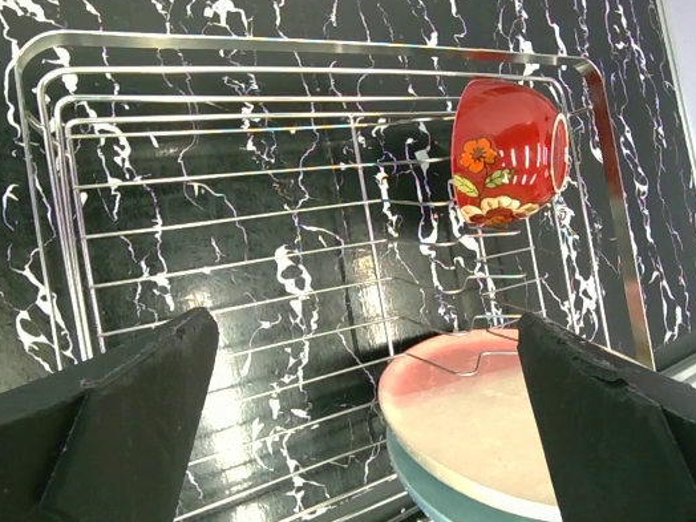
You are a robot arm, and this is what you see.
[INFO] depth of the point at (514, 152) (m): 0.348
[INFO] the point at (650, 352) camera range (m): 0.403
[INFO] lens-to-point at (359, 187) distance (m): 0.426
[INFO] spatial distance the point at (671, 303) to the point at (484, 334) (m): 0.325
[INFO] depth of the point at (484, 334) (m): 0.431
